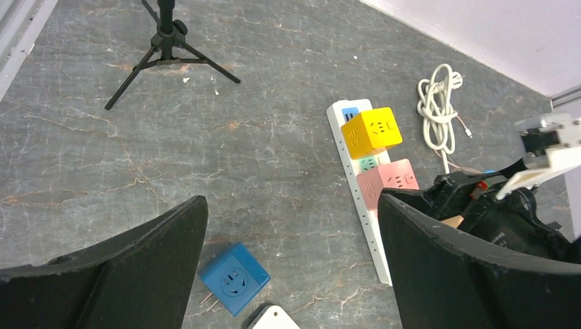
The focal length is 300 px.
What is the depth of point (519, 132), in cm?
23.8
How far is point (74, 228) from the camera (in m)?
0.338
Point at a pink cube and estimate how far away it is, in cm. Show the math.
Location: (392, 175)
Endpoints: (361, 194), (413, 172)
Size in the image = √((413 − 361)² + (194 − 172)²) = 56 px
Actual size ≈ 8.1 cm
Distance = focal length × actual size ÷ size in the image = 300 × 8.1 ÷ 56 = 43.4 cm
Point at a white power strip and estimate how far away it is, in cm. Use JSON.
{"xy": [368, 217], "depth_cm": 46.8}
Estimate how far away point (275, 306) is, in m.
0.383
